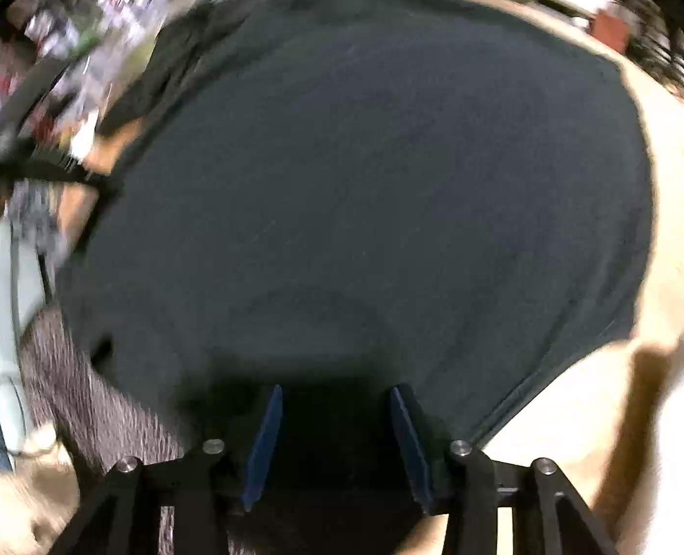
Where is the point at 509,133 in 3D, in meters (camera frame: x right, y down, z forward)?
(0.096, -0.085, 0.140)

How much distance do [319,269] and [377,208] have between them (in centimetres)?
3.8

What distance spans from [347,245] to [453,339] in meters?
0.062

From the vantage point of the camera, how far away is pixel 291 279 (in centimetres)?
13.1

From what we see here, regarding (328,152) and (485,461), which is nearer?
(485,461)

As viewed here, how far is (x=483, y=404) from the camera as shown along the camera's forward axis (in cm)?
11.9

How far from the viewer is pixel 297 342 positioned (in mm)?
127

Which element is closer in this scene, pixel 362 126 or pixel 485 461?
pixel 485 461

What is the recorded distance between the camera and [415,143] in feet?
0.457

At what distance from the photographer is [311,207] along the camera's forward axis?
0.136m

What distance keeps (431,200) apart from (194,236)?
0.378ft

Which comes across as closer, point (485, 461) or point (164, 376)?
point (485, 461)

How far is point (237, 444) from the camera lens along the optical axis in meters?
0.074

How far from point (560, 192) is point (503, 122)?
0.170ft

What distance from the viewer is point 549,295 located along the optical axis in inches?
4.93

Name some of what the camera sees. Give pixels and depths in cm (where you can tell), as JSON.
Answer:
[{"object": "brown-grey striped cloth", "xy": [86, 385]}, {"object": "shirt", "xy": [558, 207], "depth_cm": 13.2}]

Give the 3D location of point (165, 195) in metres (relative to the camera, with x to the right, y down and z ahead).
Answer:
(-0.096, -0.047, 0.141)

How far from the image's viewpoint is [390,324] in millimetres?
126
